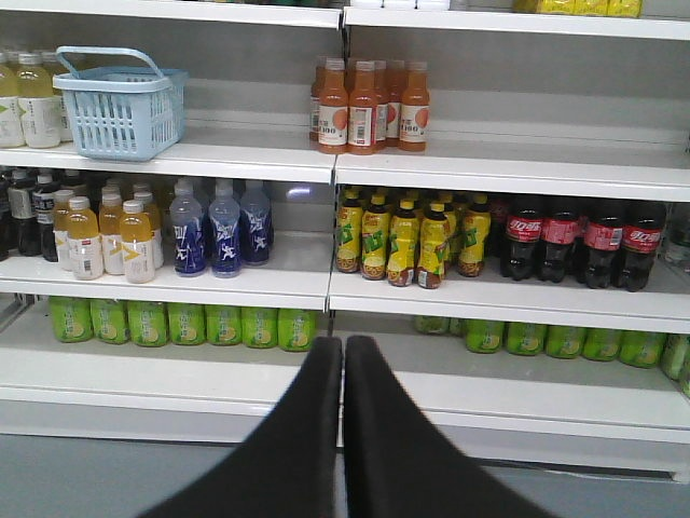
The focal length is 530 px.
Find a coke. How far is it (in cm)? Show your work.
Pixel: (523, 223)
Endpoints: (505, 234), (538, 239)
Span in the image = √((538 - 505)² + (239 - 234)²) = 33 px
True span ≈ 7.6 cm
Depth = focal length × true span / span in the image = 530 × 7.6 / 33 = 122.1 cm
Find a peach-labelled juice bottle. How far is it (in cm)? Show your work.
Pixel: (334, 96)
Endpoints: (332, 153), (335, 58)
Span in the image = √((335 - 332)² + (153 - 58)²) = 95 px
True span ≈ 19.9 cm
Depth = focal length × true span / span in the image = 530 × 19.9 / 95 = 111.0 cm
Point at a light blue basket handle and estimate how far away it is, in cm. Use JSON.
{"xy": [123, 51], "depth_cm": 98.5}
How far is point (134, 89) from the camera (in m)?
0.989
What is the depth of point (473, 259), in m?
1.300
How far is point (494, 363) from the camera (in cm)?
142.1
